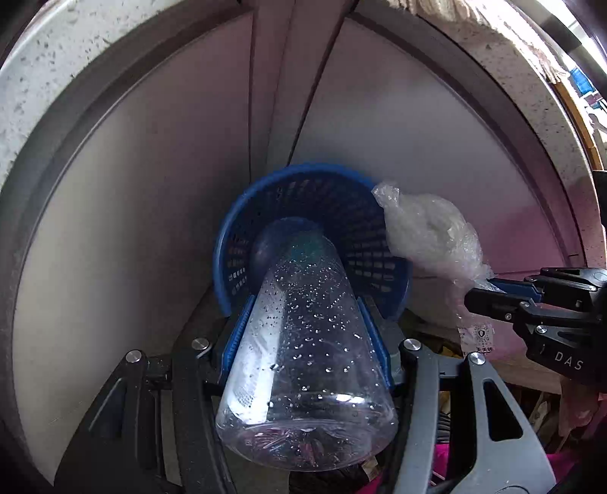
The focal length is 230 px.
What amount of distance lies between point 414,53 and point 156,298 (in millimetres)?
402

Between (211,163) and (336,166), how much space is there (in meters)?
0.145

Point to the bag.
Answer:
(428,231)

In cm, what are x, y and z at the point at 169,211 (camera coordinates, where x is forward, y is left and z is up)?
(20.3, 13.2, 3.0)

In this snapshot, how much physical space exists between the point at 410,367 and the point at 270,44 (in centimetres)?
24.5

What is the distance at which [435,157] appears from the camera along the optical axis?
20.1 cm

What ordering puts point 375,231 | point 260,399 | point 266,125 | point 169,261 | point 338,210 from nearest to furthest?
point 260,399, point 169,261, point 266,125, point 375,231, point 338,210

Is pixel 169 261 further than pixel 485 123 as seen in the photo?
Yes

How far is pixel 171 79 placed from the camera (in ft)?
0.317

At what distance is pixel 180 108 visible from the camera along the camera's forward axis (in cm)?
12.6

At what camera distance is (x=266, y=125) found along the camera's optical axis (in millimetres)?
303

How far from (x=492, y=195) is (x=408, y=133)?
11.1 centimetres

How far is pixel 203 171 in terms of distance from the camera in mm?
226

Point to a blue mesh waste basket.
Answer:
(341,212)

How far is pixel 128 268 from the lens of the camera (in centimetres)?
17.5

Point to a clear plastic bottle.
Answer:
(303, 353)

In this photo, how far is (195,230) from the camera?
300 mm

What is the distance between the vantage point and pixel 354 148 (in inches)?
10.65

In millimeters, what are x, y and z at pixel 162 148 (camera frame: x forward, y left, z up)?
(137, 101, 67)

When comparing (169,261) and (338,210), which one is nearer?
(169,261)
